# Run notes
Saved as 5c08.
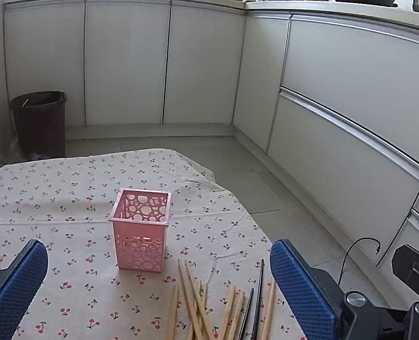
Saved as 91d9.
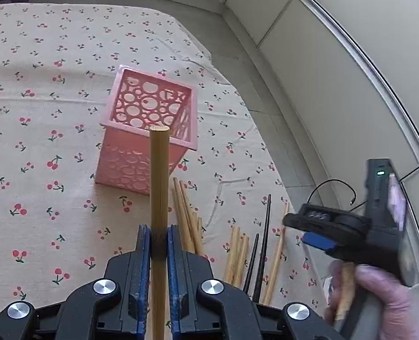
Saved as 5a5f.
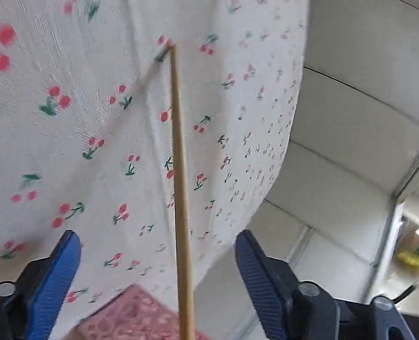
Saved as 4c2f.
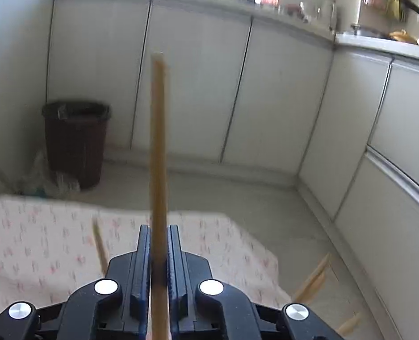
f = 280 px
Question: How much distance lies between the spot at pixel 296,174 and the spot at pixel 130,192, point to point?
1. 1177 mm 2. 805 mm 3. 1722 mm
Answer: 2

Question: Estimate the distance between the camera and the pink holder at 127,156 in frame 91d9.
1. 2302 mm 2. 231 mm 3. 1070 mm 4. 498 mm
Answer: 2

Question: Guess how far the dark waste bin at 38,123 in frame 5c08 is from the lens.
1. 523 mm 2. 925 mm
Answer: 2

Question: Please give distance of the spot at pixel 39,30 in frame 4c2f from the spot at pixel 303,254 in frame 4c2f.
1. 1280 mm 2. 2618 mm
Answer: 1

